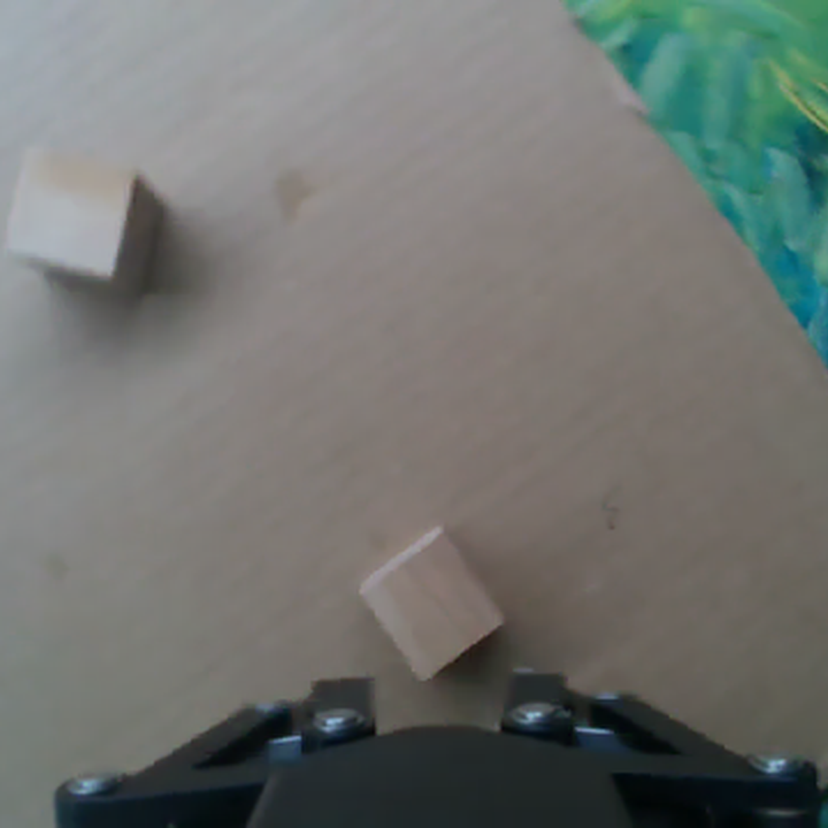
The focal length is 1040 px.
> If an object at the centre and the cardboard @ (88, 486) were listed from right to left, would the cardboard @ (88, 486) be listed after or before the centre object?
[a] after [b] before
a
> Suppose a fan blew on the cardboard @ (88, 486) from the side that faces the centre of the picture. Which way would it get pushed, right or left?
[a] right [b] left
b
